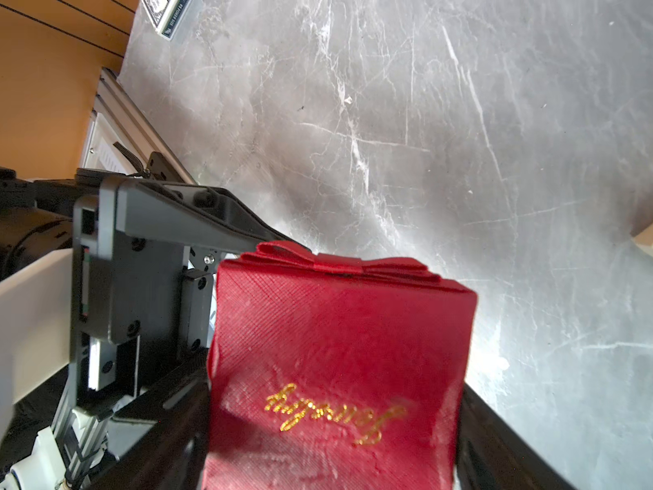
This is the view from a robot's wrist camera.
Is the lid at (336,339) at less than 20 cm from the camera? yes
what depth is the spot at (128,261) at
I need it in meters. 0.125 m
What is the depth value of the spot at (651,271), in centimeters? 17.1 cm
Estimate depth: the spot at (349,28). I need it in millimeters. 253 mm
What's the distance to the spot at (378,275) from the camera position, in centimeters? 9.1 cm
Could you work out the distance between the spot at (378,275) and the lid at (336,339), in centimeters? 2.4 cm
